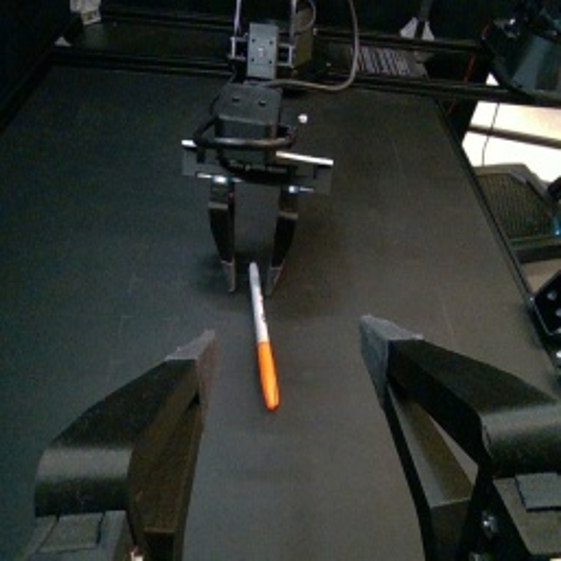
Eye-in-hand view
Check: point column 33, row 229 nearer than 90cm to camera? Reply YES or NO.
YES.
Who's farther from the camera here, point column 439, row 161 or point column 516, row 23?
point column 516, row 23
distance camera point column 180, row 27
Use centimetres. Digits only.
77.8
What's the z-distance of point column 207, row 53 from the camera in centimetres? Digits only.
72.1
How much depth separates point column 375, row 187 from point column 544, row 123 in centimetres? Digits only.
101.9
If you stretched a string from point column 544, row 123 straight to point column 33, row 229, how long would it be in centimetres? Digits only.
194.5
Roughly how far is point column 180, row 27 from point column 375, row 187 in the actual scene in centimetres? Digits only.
55.9
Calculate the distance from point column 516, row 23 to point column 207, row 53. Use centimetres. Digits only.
68.5
